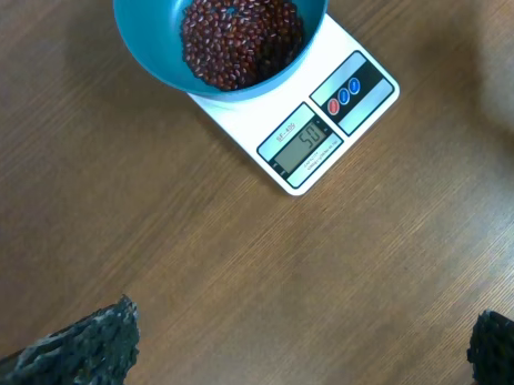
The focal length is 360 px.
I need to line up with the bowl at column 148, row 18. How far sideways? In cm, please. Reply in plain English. The side-to-side move that centers the gripper on the bowl at column 148, row 18 is 13.9 cm left.
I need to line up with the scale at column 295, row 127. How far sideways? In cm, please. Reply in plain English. The side-to-side move that centers the gripper on the scale at column 295, row 127 is 1.5 cm left.
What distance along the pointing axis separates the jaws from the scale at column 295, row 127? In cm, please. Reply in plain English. Counting only the direction the gripper points, the scale at column 295, row 127 is ahead of the jaw tips by 27.4 cm.
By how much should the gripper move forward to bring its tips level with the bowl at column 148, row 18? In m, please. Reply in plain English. Along the gripper's pointing direction, the bowl at column 148, row 18 lies ahead of the fingertips by 0.271 m.
